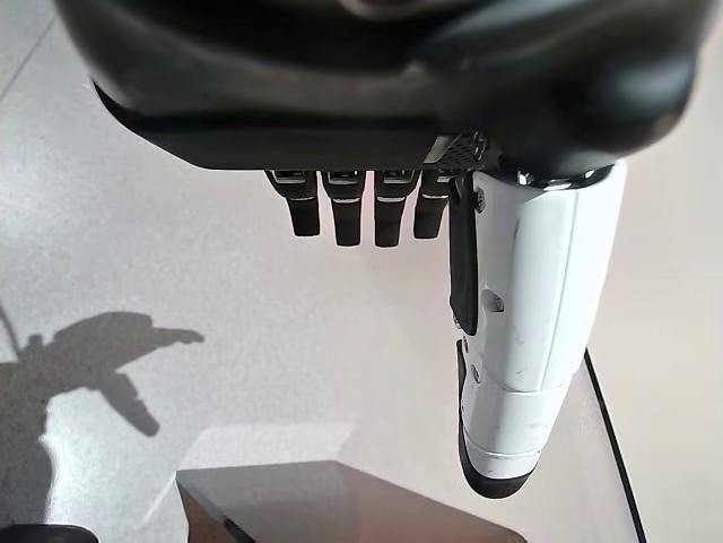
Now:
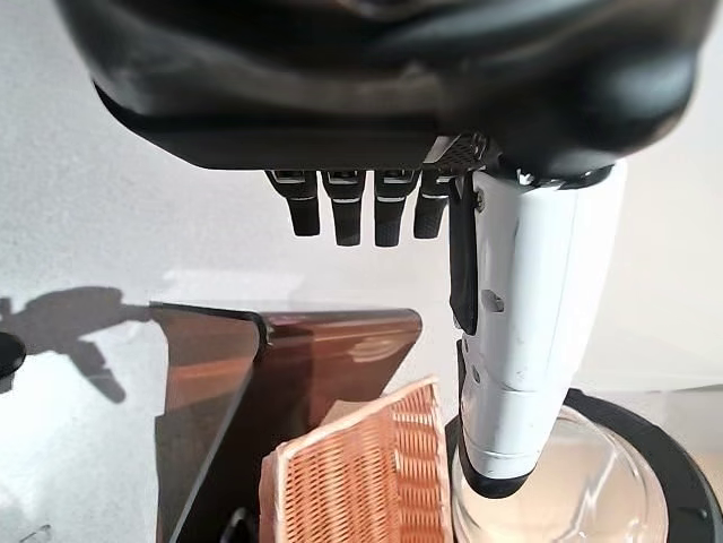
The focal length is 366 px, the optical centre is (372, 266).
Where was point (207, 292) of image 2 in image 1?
[271, 460]
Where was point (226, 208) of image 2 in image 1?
[300, 356]
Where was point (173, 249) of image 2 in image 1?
[242, 407]
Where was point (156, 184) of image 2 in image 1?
[235, 334]
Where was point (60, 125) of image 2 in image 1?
[154, 276]
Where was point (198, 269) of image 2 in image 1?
[264, 431]
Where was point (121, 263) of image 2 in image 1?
[186, 427]
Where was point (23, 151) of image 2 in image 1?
[113, 305]
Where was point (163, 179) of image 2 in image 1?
[242, 327]
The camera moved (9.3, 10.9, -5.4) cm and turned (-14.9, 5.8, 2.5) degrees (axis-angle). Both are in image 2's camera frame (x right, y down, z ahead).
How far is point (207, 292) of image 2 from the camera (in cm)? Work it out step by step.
Match in image 1: (271, 460)
Lens distortion: small
Corrected for the turn = (271, 460) rotated by (14.9, -5.8, -2.5) degrees = (248, 359)
Disparity in y = 359 - 292 = 67 px
Pixels from centre = 359 - 266 = 93 px
Depth = (focal length * move down - pixels from centre * move ahead) / disparity = (366 * 10.9 - 93 * (-5.4)) / 67 = (3989.4 - (-502.2)) / 67 = 4491.6 / 67 = 67.0 cm
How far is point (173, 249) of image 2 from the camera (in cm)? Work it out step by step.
Match in image 1: (242, 407)
Lens distortion: small
Corrected for the turn = (242, 407) rotated by (14.9, -5.8, -2.5) degrees = (213, 315)
Disparity in y = 315 - 249 = 66 px
Pixels from centre = 315 - 266 = 49 px
Depth = (focal length * move down - pixels from centre * move ahead) / disparity = (366 * 10.9 - 49 * (-5.4)) / 66 = (3989.4 - (-264.6)) / 66 = 4254 / 66 = 64.5 cm
